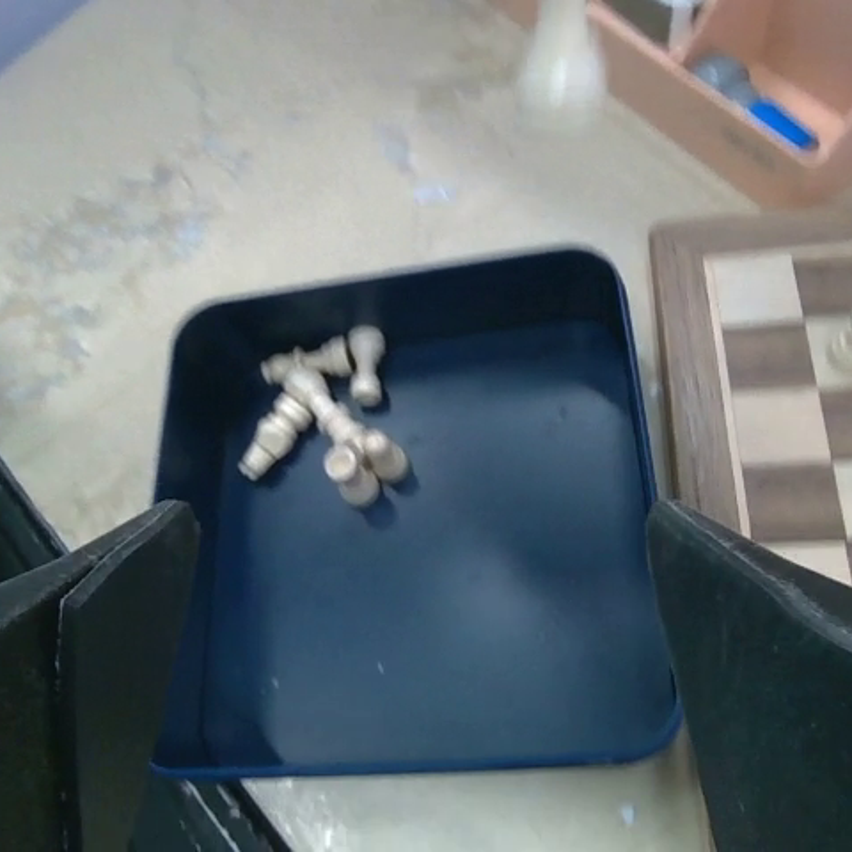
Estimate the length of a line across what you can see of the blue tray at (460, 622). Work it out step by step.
True size ≈ 19.2 cm
Edges: (397, 274), (418, 770)
Size in the image = √((418 − 397)² + (770 − 274)²) = 496 px
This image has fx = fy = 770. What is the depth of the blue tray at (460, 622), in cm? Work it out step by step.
Depth = focal length × true size ÷ size in the image = 770 × 19.2 ÷ 496 = 29.8 cm
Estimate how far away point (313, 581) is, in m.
0.322
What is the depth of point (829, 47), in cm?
33.5
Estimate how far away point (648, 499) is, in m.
0.282
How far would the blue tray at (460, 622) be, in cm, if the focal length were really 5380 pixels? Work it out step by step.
Depth = focal length × true size ÷ size in the image = 5380 × 19.2 ÷ 496 = 208.3 cm
